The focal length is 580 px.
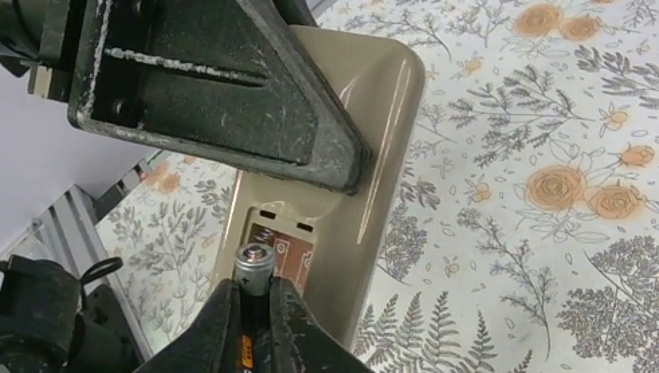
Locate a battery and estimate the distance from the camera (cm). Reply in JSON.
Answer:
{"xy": [254, 275], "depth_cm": 13.9}

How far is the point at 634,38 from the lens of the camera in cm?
49.2

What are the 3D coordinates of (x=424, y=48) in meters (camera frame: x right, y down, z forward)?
(0.091, -0.134, 0.592)

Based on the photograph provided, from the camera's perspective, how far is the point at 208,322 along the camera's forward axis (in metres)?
0.11

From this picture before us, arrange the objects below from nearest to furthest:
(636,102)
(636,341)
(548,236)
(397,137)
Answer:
1. (397,137)
2. (636,341)
3. (548,236)
4. (636,102)

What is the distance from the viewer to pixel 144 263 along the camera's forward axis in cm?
59.3

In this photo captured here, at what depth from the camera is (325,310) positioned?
0.534 feet

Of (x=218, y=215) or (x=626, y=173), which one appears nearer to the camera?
(x=626, y=173)

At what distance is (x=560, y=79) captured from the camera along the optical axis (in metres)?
0.50

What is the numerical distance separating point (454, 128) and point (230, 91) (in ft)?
1.25

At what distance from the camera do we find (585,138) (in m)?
0.46

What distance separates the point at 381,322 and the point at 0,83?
51.4 cm

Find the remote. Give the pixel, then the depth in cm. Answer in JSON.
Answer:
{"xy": [379, 145], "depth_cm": 15.9}

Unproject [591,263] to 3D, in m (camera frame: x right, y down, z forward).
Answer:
(0.170, 0.051, 0.400)

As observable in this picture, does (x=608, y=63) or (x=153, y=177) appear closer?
(x=608, y=63)

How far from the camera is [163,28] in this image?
170 mm

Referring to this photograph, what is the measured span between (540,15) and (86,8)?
0.47m

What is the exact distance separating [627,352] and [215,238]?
0.36m

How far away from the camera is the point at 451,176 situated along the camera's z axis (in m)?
0.49
